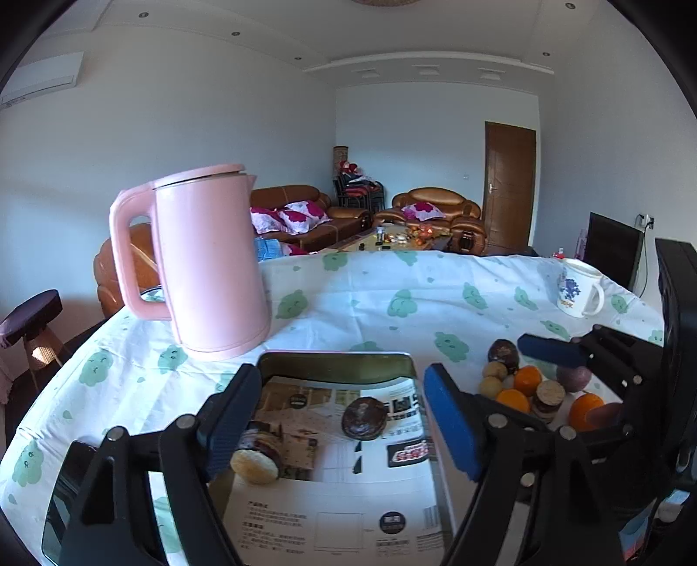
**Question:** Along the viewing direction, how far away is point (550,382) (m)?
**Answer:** 0.20 m.

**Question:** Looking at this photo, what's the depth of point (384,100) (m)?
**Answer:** 3.55 m.

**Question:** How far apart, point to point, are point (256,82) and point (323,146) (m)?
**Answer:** 1.74 m.

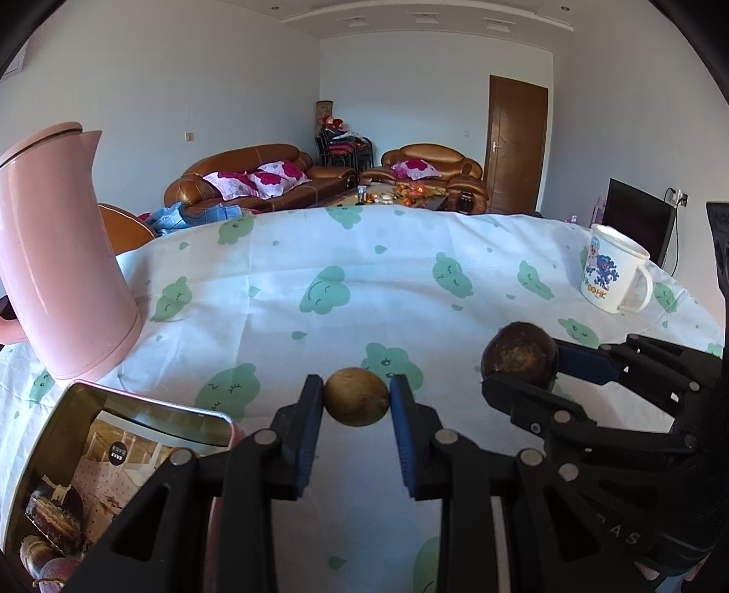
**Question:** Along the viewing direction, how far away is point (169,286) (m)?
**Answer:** 0.27 m.

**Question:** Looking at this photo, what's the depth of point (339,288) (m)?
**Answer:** 0.28 m.

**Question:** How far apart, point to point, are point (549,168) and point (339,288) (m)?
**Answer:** 4.32 m.

